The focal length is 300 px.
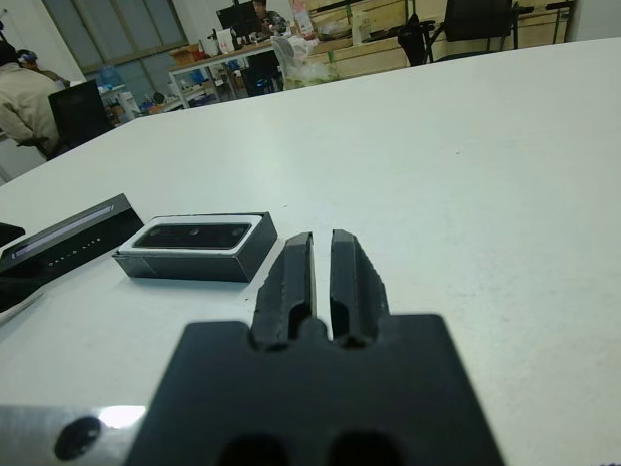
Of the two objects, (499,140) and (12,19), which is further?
(12,19)

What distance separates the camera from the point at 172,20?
14.550 ft

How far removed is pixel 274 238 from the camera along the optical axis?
21.6 centimetres

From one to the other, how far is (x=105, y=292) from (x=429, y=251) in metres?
0.224

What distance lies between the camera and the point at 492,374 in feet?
0.354

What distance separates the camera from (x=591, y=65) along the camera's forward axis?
1.193ft

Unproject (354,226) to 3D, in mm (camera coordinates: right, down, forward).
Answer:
(31, -4, 209)

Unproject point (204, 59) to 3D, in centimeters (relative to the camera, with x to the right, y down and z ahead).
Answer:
(-119.7, -196.4, 353.9)

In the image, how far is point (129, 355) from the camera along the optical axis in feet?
0.529

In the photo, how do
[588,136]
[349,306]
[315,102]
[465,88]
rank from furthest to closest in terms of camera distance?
1. [315,102]
2. [465,88]
3. [588,136]
4. [349,306]

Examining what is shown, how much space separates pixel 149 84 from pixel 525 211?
5.232 metres

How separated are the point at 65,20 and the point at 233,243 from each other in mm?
4807

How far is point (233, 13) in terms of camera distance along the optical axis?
3.567m

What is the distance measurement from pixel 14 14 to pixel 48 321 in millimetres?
4337

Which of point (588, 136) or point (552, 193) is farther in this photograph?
point (588, 136)

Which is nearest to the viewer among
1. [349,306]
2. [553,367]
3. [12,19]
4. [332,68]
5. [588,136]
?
[349,306]

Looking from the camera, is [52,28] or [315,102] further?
[52,28]

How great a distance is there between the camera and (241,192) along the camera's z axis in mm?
304

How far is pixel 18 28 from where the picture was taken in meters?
2.898

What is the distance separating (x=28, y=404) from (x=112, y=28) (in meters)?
5.061

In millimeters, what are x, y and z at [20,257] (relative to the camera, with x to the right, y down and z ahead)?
(-236, 20, 244)

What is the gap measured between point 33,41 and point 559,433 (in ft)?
14.893

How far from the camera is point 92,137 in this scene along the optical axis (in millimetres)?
2069
